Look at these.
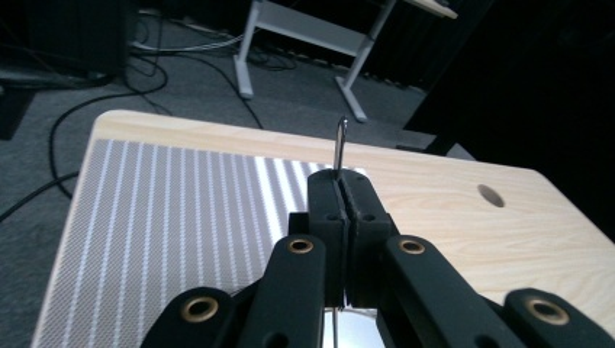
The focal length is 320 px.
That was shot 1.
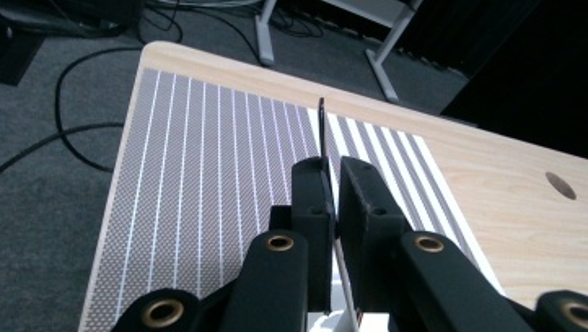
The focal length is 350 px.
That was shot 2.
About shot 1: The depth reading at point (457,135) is 170.5cm.
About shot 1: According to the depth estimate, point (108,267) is 21.7cm from the camera.
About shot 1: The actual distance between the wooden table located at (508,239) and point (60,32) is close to 151.7cm.
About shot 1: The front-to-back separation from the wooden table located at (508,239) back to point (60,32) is 70.9cm.
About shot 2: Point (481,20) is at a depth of 238.7cm.
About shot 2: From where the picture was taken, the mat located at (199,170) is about 25.0cm away.
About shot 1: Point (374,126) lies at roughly 201.2cm from the camera.
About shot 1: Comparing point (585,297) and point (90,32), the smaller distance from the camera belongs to point (585,297).
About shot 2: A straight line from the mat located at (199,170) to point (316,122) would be 13.7cm long.
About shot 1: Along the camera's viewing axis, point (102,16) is 115.8cm out.
